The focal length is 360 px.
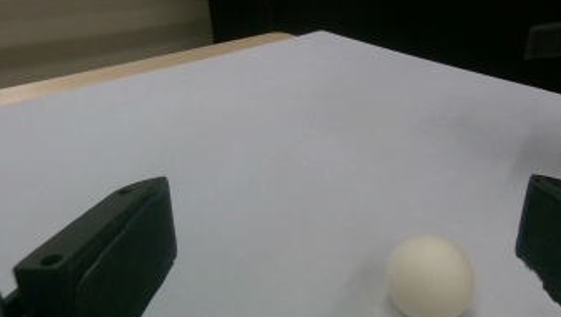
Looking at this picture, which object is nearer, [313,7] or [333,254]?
[333,254]

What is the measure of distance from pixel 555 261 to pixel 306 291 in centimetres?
13.2

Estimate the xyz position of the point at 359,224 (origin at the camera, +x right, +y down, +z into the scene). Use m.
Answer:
(0.051, 0.042, 0.226)

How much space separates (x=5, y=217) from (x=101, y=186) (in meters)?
0.05

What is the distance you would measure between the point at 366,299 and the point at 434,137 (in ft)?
0.65

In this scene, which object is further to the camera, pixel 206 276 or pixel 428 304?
pixel 206 276

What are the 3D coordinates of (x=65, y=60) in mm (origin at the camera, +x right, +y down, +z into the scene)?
(-788, -359, 1405)

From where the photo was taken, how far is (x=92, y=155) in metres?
0.28

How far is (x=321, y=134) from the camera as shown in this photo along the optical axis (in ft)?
1.05

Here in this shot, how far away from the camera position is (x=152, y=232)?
7.8cm

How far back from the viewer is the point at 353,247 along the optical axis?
20.9 centimetres

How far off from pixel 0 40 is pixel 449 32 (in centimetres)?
137.9

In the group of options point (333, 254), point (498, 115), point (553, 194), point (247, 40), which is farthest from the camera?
point (247, 40)

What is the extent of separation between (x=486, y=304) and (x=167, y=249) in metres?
0.17

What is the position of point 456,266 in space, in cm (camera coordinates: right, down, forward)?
(7.9, 4.9, 15.6)

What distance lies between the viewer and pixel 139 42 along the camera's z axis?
1.57 meters

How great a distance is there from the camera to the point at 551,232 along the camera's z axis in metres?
0.07

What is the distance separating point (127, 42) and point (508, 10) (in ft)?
4.51

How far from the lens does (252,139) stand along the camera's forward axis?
31.2 centimetres

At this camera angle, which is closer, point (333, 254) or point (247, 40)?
point (333, 254)

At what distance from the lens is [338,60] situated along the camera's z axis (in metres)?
0.49

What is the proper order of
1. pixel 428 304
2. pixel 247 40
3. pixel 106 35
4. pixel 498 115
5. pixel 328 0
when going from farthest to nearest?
pixel 106 35, pixel 328 0, pixel 247 40, pixel 498 115, pixel 428 304

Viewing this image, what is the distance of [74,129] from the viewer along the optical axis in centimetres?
31.6
